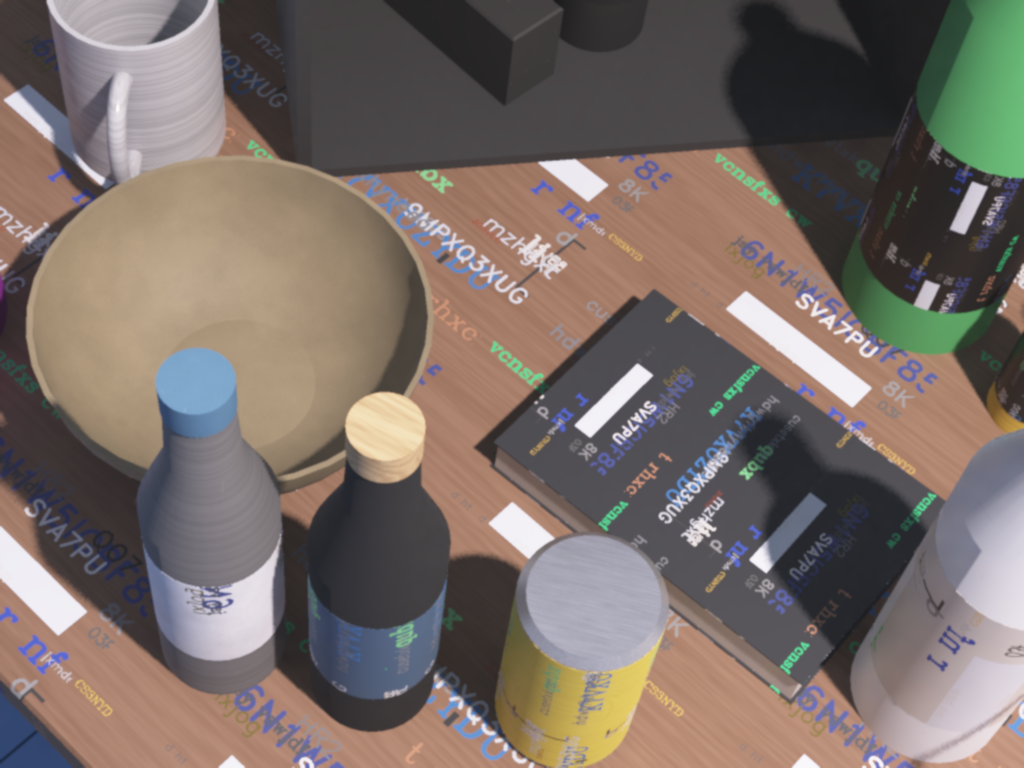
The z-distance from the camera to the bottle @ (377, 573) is 29.1 inches.
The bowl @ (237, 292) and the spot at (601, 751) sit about 12.6 inches from each other.
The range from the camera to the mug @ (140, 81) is 37.6 inches.
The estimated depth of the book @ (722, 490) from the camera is 36.5 inches.
